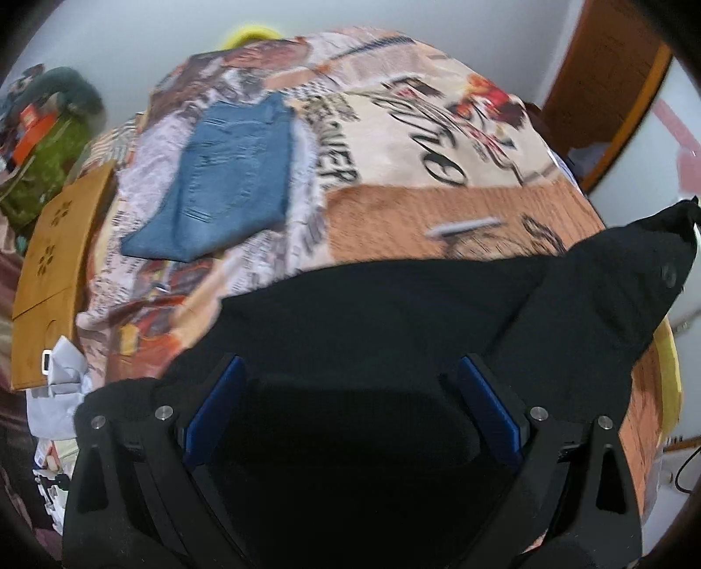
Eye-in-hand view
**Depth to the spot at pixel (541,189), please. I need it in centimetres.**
30.1 centimetres.

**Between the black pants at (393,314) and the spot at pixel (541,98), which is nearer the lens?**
The black pants at (393,314).

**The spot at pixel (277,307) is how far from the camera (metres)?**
0.179 metres.

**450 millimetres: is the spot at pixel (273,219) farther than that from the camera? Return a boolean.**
False

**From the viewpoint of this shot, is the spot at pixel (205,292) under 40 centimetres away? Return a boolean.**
True

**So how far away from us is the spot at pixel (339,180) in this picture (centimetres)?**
25.8 centimetres.

